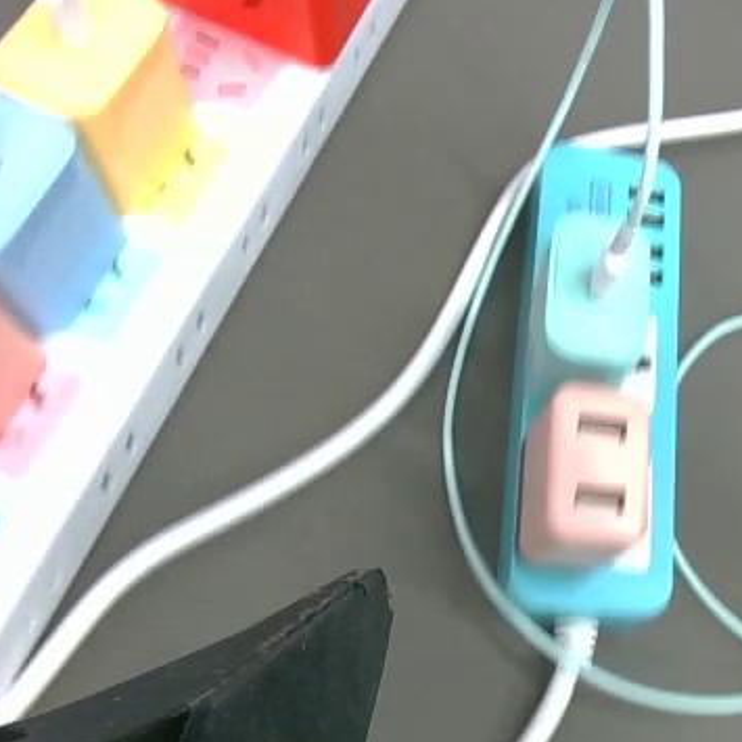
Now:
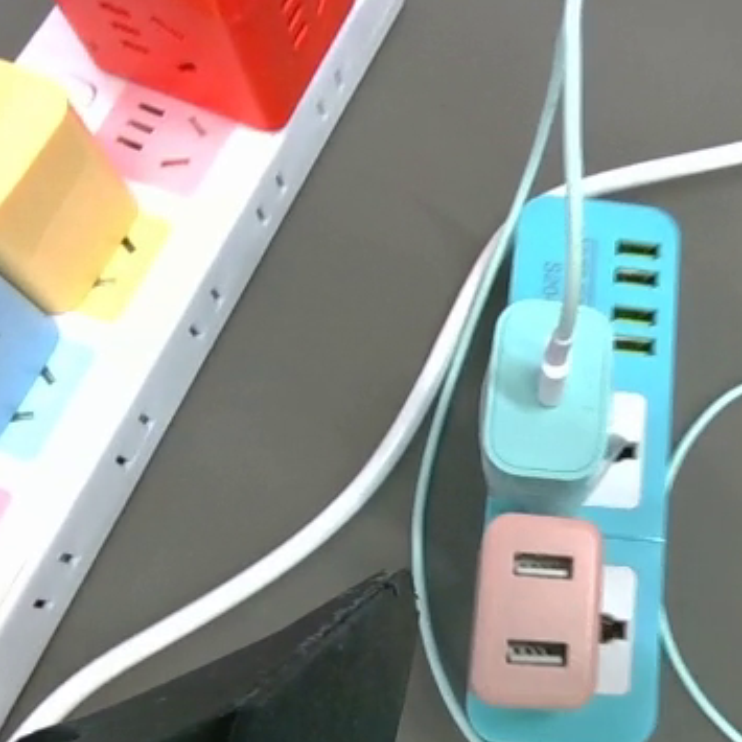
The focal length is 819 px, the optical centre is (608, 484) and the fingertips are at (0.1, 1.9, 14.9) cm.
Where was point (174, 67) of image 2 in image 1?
out of view
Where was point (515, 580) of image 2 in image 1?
[578, 440]
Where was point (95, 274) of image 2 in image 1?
[160, 182]
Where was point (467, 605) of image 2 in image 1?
[494, 499]
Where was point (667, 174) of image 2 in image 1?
[672, 135]
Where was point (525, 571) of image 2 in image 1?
[585, 435]
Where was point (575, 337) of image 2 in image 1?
[634, 238]
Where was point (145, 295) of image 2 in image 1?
[204, 206]
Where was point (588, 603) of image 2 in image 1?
[640, 463]
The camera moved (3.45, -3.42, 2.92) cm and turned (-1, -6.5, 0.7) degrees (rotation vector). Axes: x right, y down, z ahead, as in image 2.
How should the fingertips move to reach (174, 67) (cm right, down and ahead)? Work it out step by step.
In image 1: out of view, so can't triangulate
Estimated depth ≈ 22.3 cm
Right of the camera ≈ -12.0 cm
Down from the camera ≈ -11.5 cm
From the fingertips = (right, down, depth) - fingertips = (-12.0, -11.5, 22.3) - (0.1, 1.9, 14.9) = (-12.1, -13.4, 7.4) cm
Would the fingertips close on that exact spot? no
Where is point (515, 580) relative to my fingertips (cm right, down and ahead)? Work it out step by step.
In image 1: (578, 440)
Lens distortion: small
With the camera's turn undone = (578, 440) rotated by (1, 6.5, -0.7) degrees = (670, 425)
Shift in x = 670 - 515 = 155 px
Pixels from centre = 670 - 608 = 62 px
Depth = (focal length * move right - pixels from centre * move ahead) / shift = (819 * 3.45 - 62 * 2.92) / 155 = (2825.55 - 181.04) / 155 = 2644.51 / 155 = 17.1 cm
Right of the camera = (x - centre x) * depth / focal length = (515 - 608) * 17.1 / 819 = -1.9 cm
Down from the camera = (y - centre y) * depth / focal length = (580 - 484) * 17.1 / 819 = 2.0 cm
From the fingertips = (right, down, depth) - fingertips = (-1.9, 2.0, 17.1) - (0.1, 1.9, 14.9) = (-2.0, 0.1, 2.2) cm
Would the fingertips close on that exact spot? maybe
